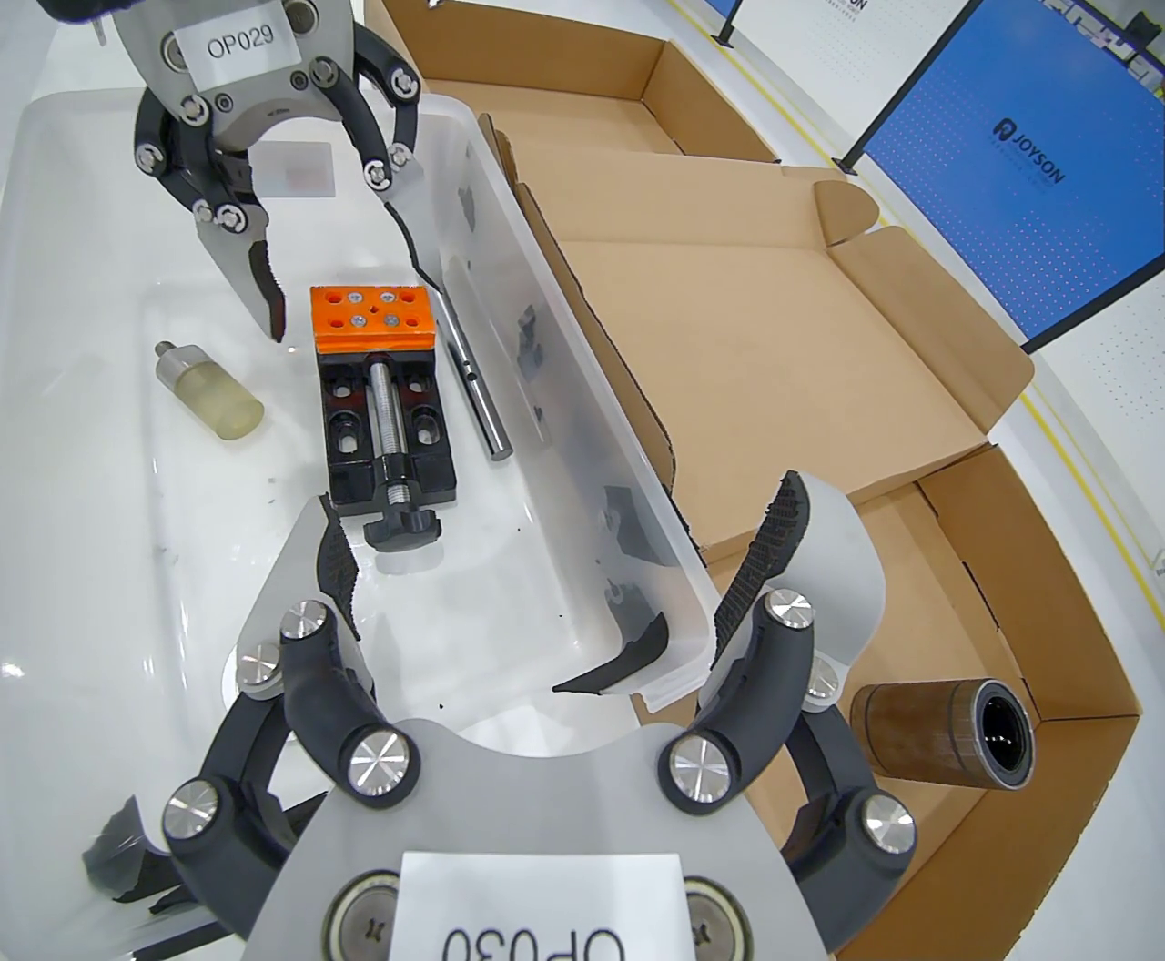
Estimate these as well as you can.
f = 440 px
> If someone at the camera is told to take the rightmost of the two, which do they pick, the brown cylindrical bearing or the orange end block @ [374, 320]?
the brown cylindrical bearing
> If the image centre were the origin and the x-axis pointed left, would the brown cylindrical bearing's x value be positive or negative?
negative
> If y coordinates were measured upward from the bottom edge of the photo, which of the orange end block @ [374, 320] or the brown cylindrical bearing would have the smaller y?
the brown cylindrical bearing
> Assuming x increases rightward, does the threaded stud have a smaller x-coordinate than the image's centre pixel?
yes
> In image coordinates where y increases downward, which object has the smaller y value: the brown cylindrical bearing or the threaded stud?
the threaded stud
